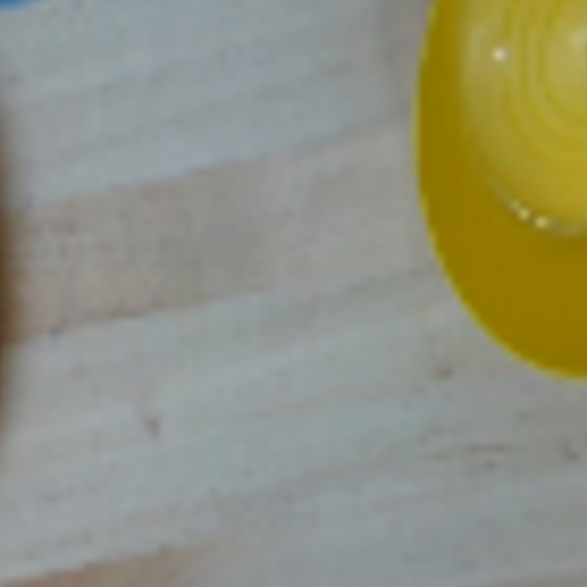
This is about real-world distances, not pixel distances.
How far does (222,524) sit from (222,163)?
10.8 cm

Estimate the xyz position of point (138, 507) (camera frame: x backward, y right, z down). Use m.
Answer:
(-0.392, -0.058, 0.060)

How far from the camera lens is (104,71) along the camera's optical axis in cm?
34.1

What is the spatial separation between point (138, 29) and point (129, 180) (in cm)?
3.8

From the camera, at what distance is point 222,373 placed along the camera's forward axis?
37.2 centimetres

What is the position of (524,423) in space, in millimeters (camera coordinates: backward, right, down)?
(-370, 84, 35)

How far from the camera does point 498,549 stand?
388 mm

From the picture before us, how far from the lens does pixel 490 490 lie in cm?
38.0

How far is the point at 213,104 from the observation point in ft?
1.119

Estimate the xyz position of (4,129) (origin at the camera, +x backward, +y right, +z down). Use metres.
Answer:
(-0.349, -0.093, -0.039)

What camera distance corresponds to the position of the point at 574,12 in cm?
32.4

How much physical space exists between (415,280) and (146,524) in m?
0.125

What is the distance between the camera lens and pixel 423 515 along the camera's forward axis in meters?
0.386

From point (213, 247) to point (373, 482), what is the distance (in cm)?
9.0

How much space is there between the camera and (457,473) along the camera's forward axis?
0.379 metres

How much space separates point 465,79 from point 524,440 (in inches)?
4.14

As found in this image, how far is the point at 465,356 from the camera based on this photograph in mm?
363

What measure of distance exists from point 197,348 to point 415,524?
9.6 cm
